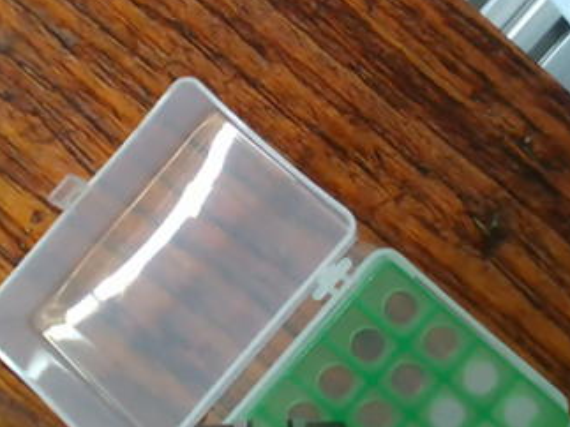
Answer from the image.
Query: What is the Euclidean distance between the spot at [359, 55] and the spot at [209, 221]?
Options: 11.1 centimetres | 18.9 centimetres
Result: 11.1 centimetres
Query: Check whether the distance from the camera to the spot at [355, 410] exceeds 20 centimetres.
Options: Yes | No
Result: Yes
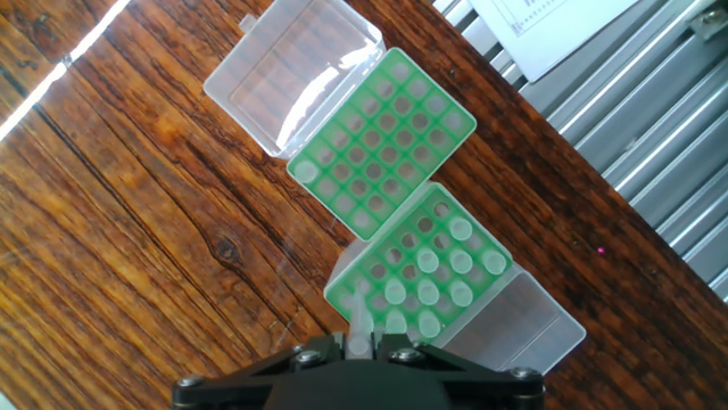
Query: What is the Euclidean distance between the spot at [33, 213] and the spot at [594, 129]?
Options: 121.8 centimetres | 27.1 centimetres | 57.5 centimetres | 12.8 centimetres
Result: 57.5 centimetres
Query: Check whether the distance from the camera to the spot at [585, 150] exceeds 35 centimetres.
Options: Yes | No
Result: Yes
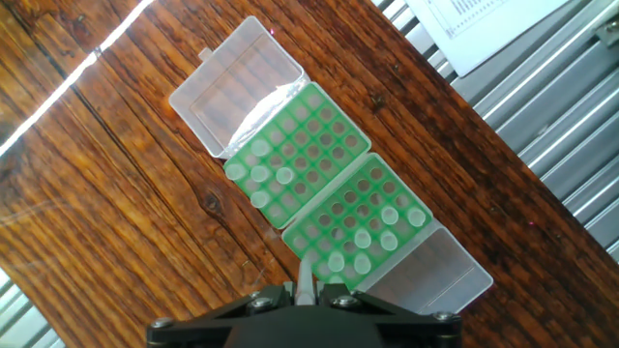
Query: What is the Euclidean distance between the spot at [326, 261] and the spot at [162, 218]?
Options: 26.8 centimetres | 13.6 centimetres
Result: 26.8 centimetres
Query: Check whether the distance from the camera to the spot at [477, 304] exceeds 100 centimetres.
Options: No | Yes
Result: No
